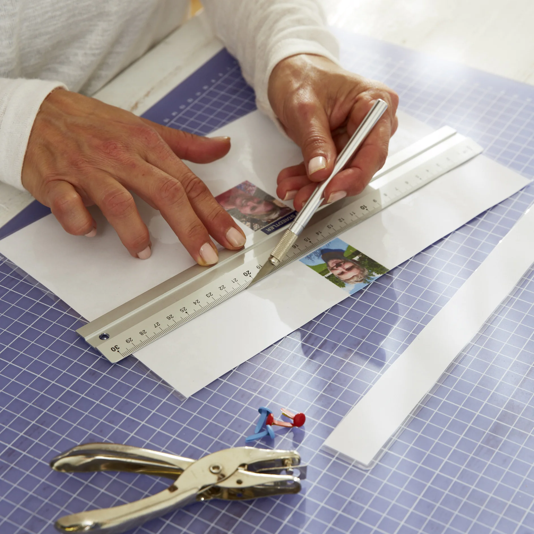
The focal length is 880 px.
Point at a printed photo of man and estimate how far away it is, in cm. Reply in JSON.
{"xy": [344, 265], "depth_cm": 58.1}
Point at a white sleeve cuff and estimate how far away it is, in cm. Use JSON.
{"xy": [276, 58], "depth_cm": 66.1}
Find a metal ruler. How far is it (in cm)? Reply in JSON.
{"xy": [259, 248], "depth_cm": 58.9}
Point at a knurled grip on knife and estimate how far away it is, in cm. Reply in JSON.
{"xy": [283, 247], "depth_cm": 57.3}
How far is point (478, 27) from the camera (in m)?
0.812
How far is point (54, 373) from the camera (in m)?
0.521
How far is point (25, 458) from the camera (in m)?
0.486
